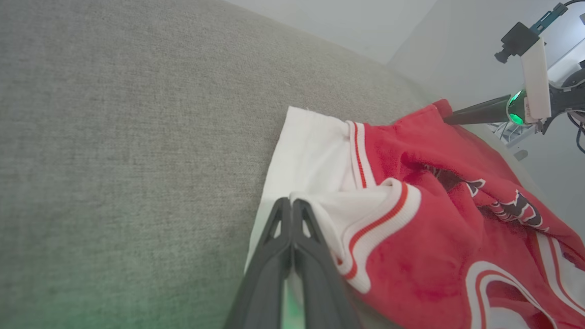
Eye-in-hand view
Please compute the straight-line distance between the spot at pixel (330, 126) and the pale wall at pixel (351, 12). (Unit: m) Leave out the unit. 0.511
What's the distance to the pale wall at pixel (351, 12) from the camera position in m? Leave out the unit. 0.560
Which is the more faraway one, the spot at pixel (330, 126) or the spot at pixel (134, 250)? spot at pixel (330, 126)
